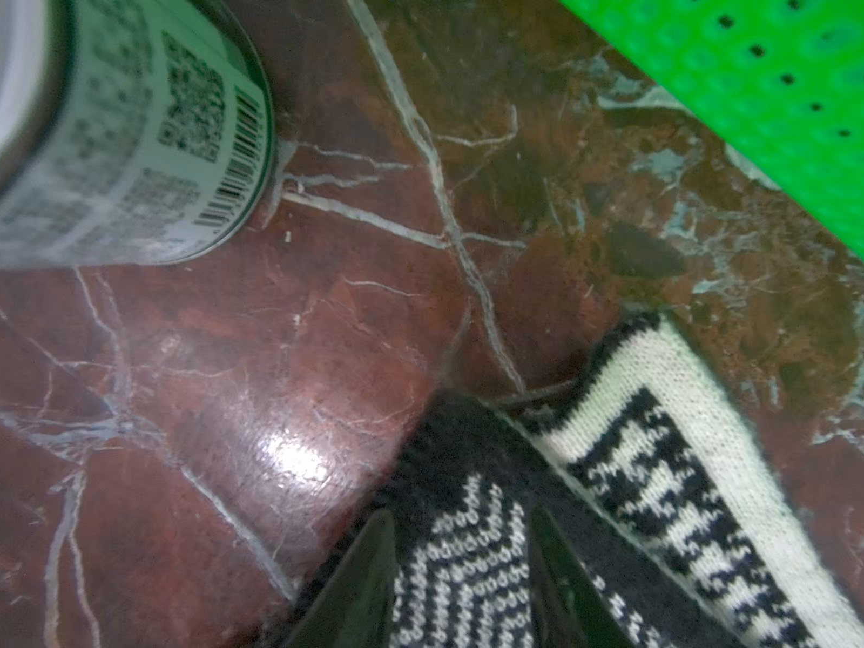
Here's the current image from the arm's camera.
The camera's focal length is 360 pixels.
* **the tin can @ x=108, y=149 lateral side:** left
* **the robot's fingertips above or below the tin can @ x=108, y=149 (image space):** below
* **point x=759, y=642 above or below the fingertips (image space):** below
